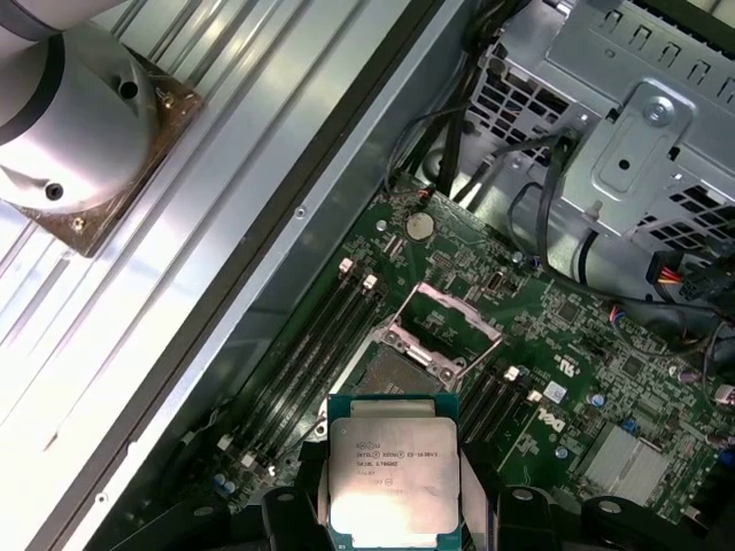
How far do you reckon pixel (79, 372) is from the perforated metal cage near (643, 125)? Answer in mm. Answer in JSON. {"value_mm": 421}
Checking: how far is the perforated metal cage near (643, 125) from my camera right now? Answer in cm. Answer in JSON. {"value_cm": 25.2}
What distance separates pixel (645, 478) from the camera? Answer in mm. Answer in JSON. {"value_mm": 307}
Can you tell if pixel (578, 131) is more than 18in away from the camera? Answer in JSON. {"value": false}
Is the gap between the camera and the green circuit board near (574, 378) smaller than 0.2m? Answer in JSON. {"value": false}
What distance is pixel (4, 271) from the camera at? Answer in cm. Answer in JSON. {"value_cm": 35.8}
